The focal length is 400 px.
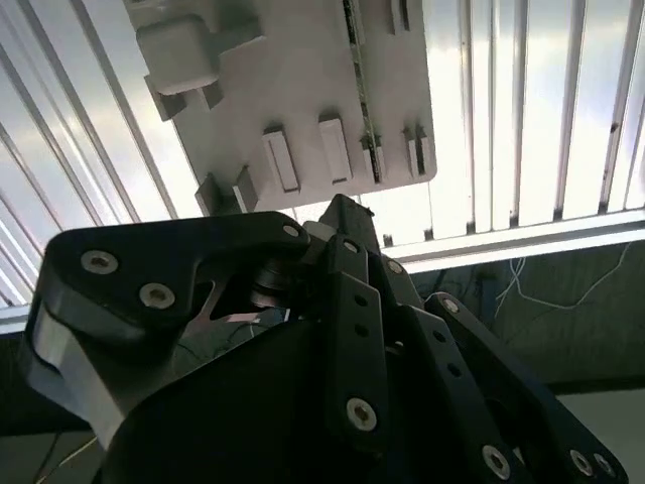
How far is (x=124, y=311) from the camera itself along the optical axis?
0.224 feet

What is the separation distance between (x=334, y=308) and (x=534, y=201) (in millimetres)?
341

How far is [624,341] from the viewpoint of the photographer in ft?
5.115

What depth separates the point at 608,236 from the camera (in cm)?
37.5

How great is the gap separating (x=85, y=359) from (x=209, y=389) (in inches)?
0.92

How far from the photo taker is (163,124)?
0.339m

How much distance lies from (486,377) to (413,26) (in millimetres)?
248

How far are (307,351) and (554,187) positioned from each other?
0.354 metres

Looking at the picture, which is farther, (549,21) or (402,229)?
(402,229)

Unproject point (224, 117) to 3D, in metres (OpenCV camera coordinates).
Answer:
(-0.079, -0.100, 0.327)

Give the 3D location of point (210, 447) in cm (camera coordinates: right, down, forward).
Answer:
(-1.6, 3.0, 5.7)

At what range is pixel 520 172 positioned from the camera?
0.353 metres

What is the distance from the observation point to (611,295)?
1.442m

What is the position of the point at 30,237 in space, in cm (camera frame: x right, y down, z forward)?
(-29.8, -0.2, 40.6)

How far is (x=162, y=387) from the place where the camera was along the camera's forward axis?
71 mm

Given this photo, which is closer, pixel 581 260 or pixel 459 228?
pixel 459 228

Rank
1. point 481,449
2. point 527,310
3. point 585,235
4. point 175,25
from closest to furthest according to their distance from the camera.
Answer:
point 481,449 < point 175,25 < point 585,235 < point 527,310

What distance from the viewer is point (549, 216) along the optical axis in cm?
37.1

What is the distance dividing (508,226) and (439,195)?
7.6 cm

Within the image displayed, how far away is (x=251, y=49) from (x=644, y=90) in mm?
308

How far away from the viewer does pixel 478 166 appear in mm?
351

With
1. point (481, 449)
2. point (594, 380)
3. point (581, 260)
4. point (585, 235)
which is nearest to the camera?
point (481, 449)

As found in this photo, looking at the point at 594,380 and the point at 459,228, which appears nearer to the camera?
the point at 459,228
